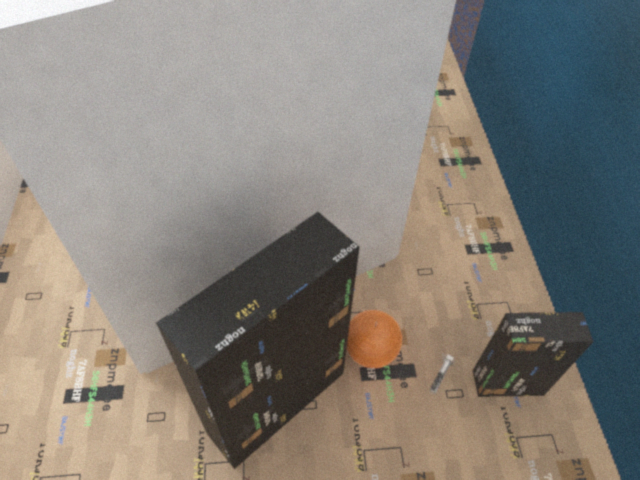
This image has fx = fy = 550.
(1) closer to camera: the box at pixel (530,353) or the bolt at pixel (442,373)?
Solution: The box
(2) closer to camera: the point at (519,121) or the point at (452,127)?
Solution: The point at (452,127)
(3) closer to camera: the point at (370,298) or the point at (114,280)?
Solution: The point at (114,280)
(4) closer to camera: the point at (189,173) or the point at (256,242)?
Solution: The point at (189,173)
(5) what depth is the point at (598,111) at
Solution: 109.2cm
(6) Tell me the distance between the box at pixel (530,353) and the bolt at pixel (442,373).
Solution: 14.6cm
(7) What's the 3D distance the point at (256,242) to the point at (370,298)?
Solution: 24.7cm
